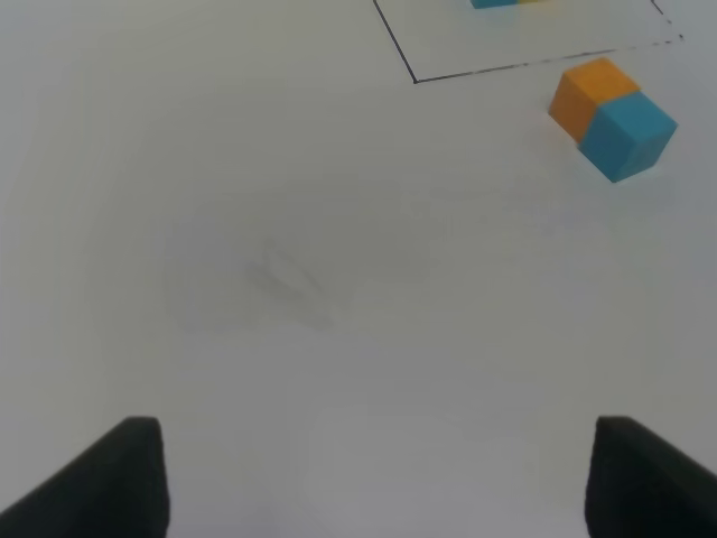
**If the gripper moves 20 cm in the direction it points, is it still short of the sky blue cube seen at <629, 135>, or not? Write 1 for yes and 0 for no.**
1

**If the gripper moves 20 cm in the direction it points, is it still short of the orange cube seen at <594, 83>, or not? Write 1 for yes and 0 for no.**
1

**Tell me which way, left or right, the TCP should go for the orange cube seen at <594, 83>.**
Looks like right.

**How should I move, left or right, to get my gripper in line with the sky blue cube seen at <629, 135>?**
Confirmed: right.

